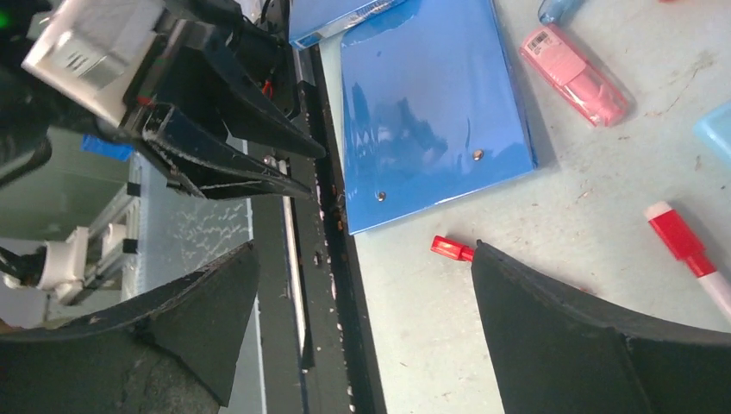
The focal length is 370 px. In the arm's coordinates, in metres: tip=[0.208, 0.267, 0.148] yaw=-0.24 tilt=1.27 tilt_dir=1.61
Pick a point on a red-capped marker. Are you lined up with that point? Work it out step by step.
Red-capped marker: pixel (684, 243)
Where the gripper would land, going straight down: (499, 274)
Error right in the picture: about 0.100 m
Error up in the picture: about 0.008 m
Picture right, in the arm's axes = (cos(yaw), sin(yaw)) = (cos(-0.24), sin(-0.24)) = (0.971, -0.238)
Picture up, in the arm's axes = (-sin(yaw), cos(yaw)) = (0.238, 0.971)
Move = error right * picture right + error up * picture up = 0.100 * (0.971, -0.238) + 0.008 * (0.238, 0.971) = (0.099, -0.016) m
Goal = tip + move = (0.208, 0.267) + (0.099, -0.016) = (0.307, 0.251) m
Distance to move = sqrt(0.099^2 + (-0.016)^2) = 0.100 m
Lined up (within 0.02 m)? 0.100 >= 0.02, so no
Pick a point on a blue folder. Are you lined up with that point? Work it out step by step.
Blue folder: pixel (437, 137)
Where the gripper would land, going straight down: (499, 274)
Error right in the picture: about -0.032 m
Error up in the picture: about 0.104 m
Picture right, in the arm's axes = (cos(yaw), sin(yaw)) = (cos(-0.24), sin(-0.24)) = (0.971, -0.238)
Picture up, in the arm's axes = (-sin(yaw), cos(yaw)) = (0.238, 0.971)
Move = error right * picture right + error up * picture up = -0.032 * (0.971, -0.238) + 0.104 * (0.238, 0.971) = (-0.006, 0.109) m
Goal = tip + move = (0.208, 0.267) + (-0.006, 0.109) = (0.202, 0.376) m
Distance to move = sqrt((-0.006)^2 + 0.109^2) = 0.109 m
Lined up (within 0.02 m)? 0.109 >= 0.02, so no
